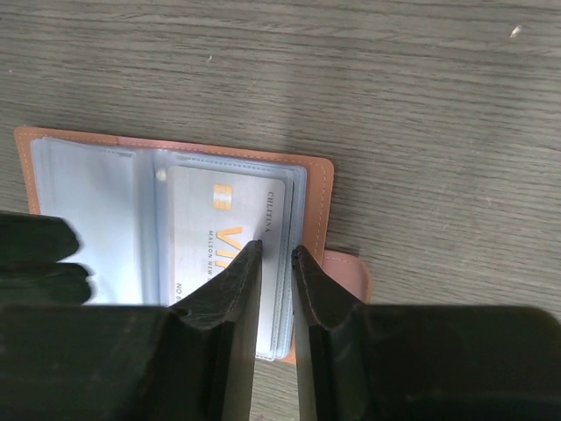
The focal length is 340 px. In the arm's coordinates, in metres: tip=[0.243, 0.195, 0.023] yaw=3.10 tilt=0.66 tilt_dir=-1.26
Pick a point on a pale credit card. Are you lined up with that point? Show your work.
Pale credit card: at (221, 210)
Going straight down, the gripper lands at: (275, 251)
Gap right in the image: about -0.025 m
Gap up in the image: about 0.016 m
Image right, in the arm's axes = (cos(yaw), sin(yaw)) = (cos(3.10), sin(3.10)) = (-0.999, 0.042)
Image up, in the arm's axes = (-sin(yaw), cos(yaw)) = (-0.042, -0.999)
Move = gap right * image right + gap up * image up = -0.025 * (-0.999, 0.042) + 0.016 * (-0.042, -0.999) = (0.024, -0.017) m
Goal = tip + move = (0.243, 0.195) + (0.024, -0.017) = (0.267, 0.178) m
Length of the move = sqrt(0.024^2 + (-0.017)^2) = 0.029 m
Lined up (within 0.02 m)? 0.029 >= 0.02, so no
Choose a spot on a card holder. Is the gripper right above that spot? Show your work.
Card holder: at (145, 151)
Going straight down, the gripper lands at: (275, 251)
Gap right in the image: about -0.062 m
Gap up in the image: about 0.041 m
Image right, in the arm's axes = (cos(yaw), sin(yaw)) = (cos(3.10), sin(3.10)) = (-0.999, 0.042)
Image up, in the arm's axes = (-sin(yaw), cos(yaw)) = (-0.042, -0.999)
Move = gap right * image right + gap up * image up = -0.062 * (-0.999, 0.042) + 0.041 * (-0.042, -0.999) = (0.060, -0.044) m
Goal = tip + move = (0.243, 0.195) + (0.060, -0.044) = (0.303, 0.151) m
Length of the move = sqrt(0.060^2 + (-0.044)^2) = 0.074 m
Lined up (within 0.02 m)? 0.074 >= 0.02, so no
